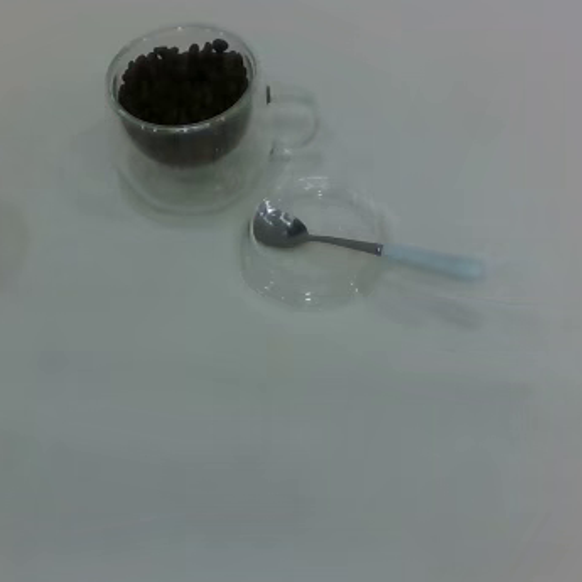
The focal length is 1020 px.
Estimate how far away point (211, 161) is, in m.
0.602
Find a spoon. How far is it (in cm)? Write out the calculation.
Location: (277, 230)
Endpoints: (252, 219), (472, 279)
Span in pixels = sqrt((472 - 252)^2 + (279 - 219)^2) = 228 px
Actual span: about 13.1 cm
Distance from the camera = focal length * actual span / span in pixels = 1020 * 13.1 / 228 = 58.6 cm
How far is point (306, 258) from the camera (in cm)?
59.5
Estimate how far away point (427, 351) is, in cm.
55.5
